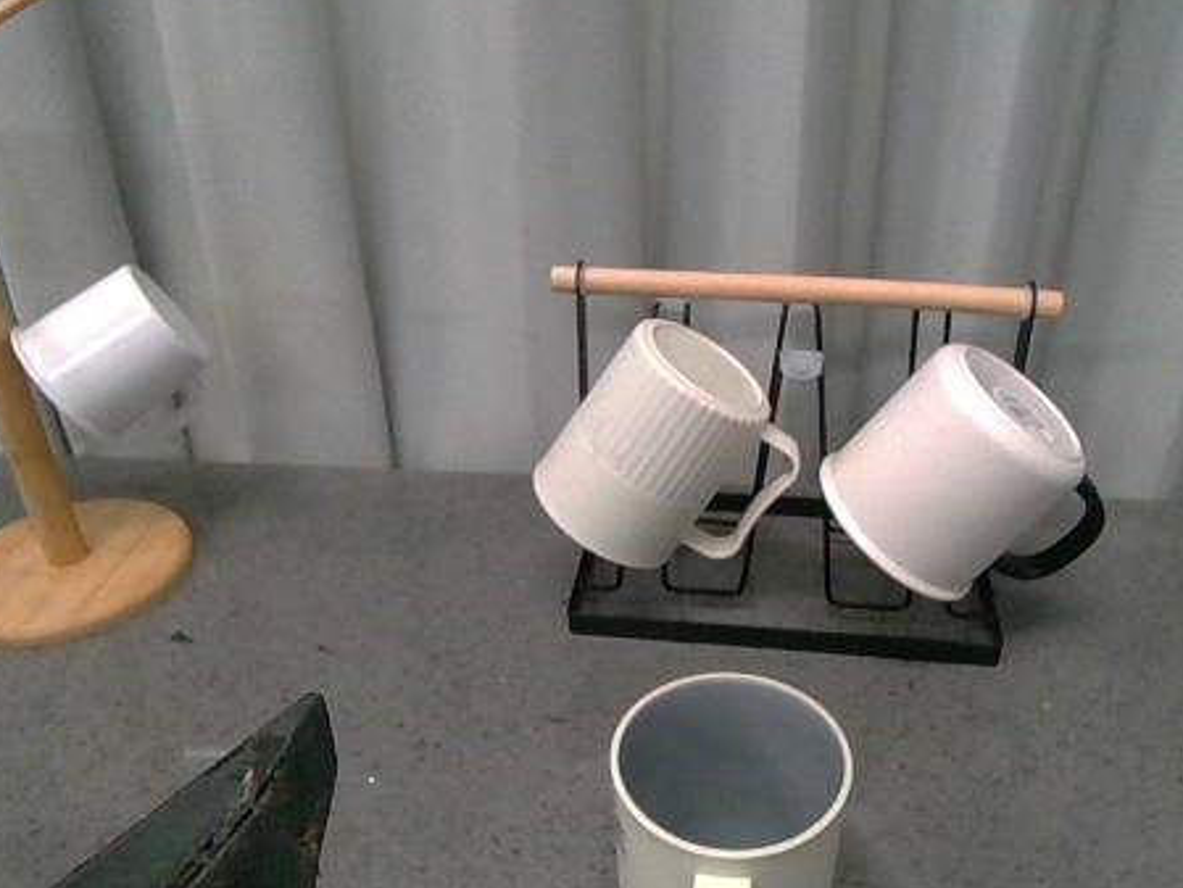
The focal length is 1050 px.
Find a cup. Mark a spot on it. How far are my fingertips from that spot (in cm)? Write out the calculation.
Where the fingertips would meet: at (740, 722), depth ~ 10.0 cm
Cup: at (728, 762), depth ~ 40.6 cm
Forward = object depth - fingertip depth = 40.6 - 10.0 = 30.6 cm
Right of the fingertips ~ 2.0 cm
Down from the fingertips ~ 8.4 cm
Distance = sqrt(forward**2 + right**2 + down**2) = sqrt(30.6**2 + 2.0**2 + 8.4**2) = 31.8 cm
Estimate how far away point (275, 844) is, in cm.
8.5
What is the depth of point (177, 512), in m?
0.659
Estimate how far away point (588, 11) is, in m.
0.553
